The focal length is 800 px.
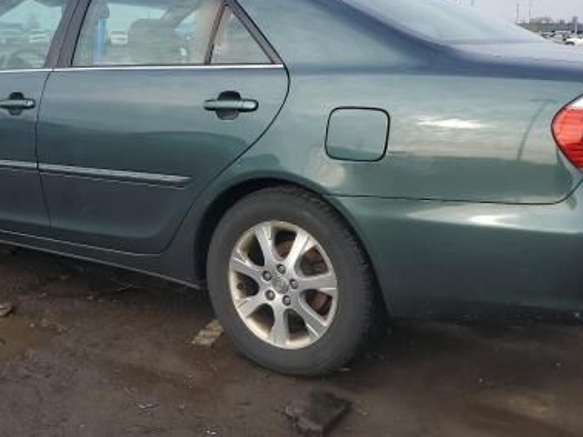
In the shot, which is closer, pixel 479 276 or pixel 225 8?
pixel 479 276

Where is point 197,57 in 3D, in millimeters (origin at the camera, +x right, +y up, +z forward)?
(-379, 648, 3248)

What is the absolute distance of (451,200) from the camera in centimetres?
266

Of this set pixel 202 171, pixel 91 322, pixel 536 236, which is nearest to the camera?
pixel 536 236

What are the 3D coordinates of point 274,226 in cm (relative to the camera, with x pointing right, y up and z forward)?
(-6, -3, 305)

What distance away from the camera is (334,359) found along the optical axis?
118 inches

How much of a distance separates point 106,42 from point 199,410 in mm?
1686

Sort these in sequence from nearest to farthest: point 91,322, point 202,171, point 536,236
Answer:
point 536,236, point 202,171, point 91,322

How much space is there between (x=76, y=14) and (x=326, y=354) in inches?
76.4

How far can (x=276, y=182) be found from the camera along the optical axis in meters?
3.03

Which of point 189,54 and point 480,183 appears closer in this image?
point 480,183

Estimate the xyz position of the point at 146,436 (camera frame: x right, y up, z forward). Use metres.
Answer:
(-0.49, -0.74, 2.70)

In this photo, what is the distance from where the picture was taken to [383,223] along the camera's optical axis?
2772mm

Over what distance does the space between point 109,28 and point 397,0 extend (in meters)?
1.26

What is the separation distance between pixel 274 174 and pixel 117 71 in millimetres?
952

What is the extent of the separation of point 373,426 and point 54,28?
2.32 metres

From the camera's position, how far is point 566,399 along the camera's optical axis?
9.93ft

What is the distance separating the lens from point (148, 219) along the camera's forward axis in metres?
3.36

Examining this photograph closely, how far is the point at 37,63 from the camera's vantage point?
12.2 feet

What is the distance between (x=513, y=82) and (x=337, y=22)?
70 centimetres

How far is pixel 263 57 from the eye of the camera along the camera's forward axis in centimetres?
306

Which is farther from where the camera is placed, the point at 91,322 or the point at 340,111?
the point at 91,322

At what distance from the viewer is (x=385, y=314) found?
307 centimetres
